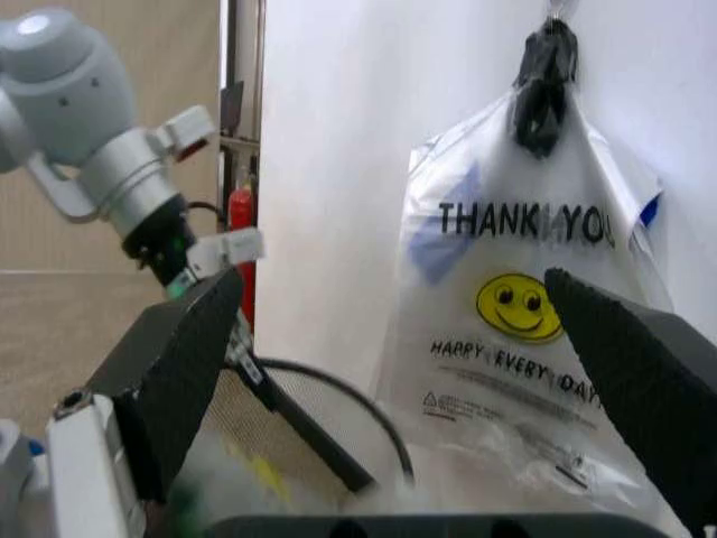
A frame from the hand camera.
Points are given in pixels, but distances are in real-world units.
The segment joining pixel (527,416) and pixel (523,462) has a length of 43 mm.
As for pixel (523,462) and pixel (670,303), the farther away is pixel (523,462).
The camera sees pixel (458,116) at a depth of 534 mm.
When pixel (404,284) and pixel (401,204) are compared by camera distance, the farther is pixel (401,204).
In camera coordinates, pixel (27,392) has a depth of 930 mm.
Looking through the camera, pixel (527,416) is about 448 mm away.
